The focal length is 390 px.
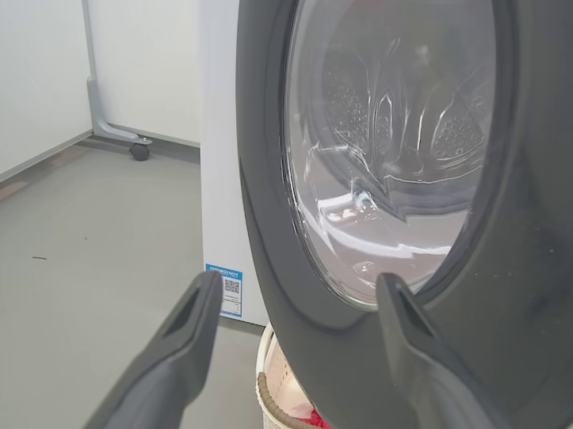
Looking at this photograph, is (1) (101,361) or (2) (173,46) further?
(2) (173,46)

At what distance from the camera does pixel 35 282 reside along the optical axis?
76.2cm

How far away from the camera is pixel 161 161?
1.29 metres

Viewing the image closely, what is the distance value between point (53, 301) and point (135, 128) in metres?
0.65

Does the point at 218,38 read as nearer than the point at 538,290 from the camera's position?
No

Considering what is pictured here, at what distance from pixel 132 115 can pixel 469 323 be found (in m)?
1.22

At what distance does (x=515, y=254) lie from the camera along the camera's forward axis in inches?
5.25

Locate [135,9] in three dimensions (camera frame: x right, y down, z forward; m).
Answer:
(-0.384, -0.527, 1.021)

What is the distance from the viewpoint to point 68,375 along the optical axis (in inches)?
23.49

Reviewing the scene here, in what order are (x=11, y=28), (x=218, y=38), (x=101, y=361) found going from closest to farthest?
1. (x=218, y=38)
2. (x=101, y=361)
3. (x=11, y=28)

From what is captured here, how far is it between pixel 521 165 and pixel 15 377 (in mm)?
709

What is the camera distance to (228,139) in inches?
20.45

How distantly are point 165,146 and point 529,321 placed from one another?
1.26 meters

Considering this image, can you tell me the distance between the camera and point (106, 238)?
904mm

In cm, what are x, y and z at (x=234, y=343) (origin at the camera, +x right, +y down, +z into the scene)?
(-8.7, 22.2, 67.6)

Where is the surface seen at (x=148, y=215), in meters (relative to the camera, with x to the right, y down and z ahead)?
(-0.343, 0.005, 1.003)

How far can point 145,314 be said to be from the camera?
2.362ft

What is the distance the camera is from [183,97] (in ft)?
3.67

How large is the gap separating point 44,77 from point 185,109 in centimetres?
34.8

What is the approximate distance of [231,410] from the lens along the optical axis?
0.56m

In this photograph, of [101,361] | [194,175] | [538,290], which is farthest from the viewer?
[194,175]

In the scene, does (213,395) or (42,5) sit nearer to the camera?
(213,395)
